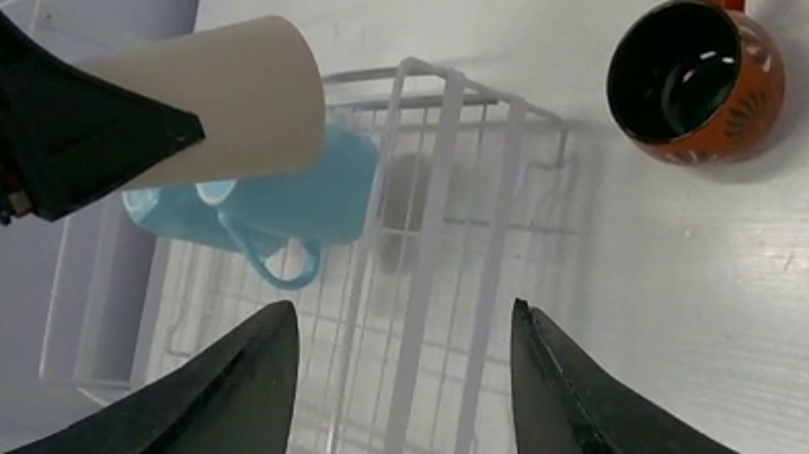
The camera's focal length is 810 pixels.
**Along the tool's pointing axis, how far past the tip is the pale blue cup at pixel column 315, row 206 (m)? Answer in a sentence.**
Along where the gripper points, the separation between its tips and the pale blue cup at pixel column 315, row 206 is 0.260 metres.

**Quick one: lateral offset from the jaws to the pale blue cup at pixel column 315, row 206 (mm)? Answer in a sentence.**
The side offset from the fingertips to the pale blue cup at pixel column 315, row 206 works out to 70 millimetres to the left.

